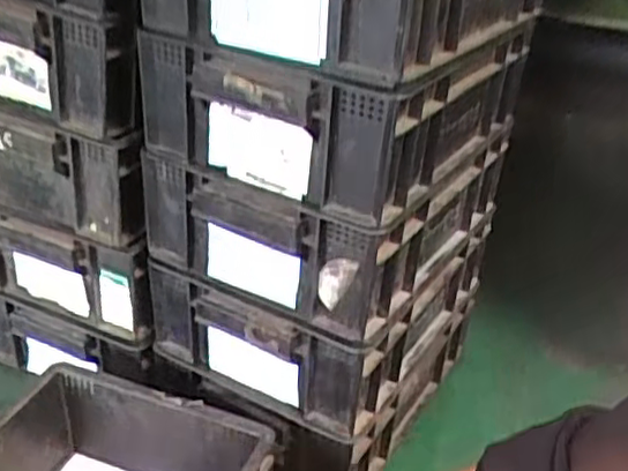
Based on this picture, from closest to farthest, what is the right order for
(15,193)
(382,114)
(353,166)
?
(382,114), (353,166), (15,193)

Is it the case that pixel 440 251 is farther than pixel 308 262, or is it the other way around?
pixel 440 251

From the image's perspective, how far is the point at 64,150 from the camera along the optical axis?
69.7 centimetres

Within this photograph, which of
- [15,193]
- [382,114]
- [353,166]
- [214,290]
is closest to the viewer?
[382,114]

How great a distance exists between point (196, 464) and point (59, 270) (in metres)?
0.25

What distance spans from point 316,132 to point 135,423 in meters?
0.36

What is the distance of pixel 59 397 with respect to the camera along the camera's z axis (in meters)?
0.74

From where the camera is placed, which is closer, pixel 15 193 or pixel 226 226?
pixel 226 226

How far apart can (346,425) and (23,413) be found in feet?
0.99

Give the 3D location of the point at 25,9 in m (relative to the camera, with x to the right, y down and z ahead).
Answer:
(-0.244, -0.192, 0.631)

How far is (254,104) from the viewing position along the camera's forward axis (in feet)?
1.86

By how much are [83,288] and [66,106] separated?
0.649 feet

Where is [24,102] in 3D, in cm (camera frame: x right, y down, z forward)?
(-27.8, -12.8, 71.4)

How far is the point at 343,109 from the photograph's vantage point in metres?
0.56

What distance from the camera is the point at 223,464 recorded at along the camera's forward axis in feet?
2.31

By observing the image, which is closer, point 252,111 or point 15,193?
point 252,111

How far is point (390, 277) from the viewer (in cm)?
64.0

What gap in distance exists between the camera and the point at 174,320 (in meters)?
0.75

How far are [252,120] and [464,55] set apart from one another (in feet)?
0.65

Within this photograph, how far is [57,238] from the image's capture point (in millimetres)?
748

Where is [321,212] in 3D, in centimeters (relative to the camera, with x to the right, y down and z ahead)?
(0.6, -1.8, 58.4)

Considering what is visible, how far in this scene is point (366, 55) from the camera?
63.3 cm

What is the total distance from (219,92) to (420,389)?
46.1 centimetres
